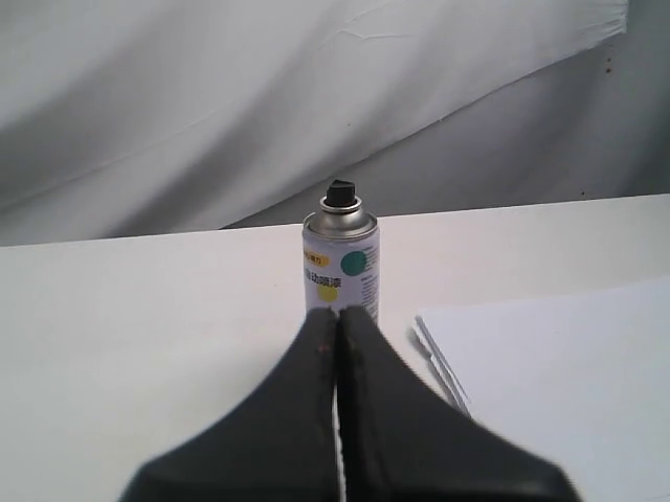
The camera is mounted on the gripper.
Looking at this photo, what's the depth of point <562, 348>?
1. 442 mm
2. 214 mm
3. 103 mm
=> 1.
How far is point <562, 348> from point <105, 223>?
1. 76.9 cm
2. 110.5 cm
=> 1.
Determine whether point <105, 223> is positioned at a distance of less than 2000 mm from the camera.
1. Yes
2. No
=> 1.
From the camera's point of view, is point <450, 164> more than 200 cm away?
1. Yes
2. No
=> 2.
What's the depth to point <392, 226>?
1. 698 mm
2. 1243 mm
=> 1.
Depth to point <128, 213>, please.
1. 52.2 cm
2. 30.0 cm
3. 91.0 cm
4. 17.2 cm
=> 3.
